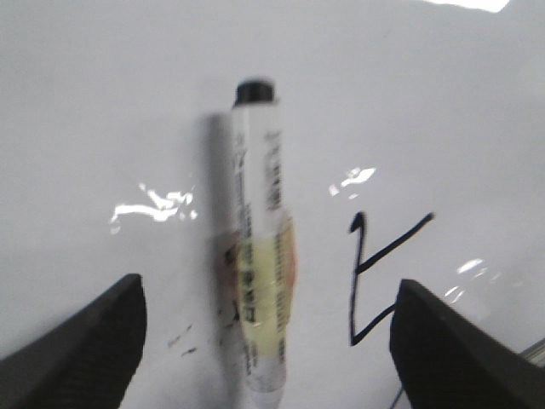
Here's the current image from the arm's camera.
Please identify which of point (500, 178) and point (383, 294) is nearest the camera.
point (383, 294)
please estimate depth for point (365, 320)
I need it in millimeters.
201
Need the closer of point (130, 43) and point (335, 275) to the camera.
point (130, 43)
what depth is the marker at (257, 256) at
I need it in millimeters.
137
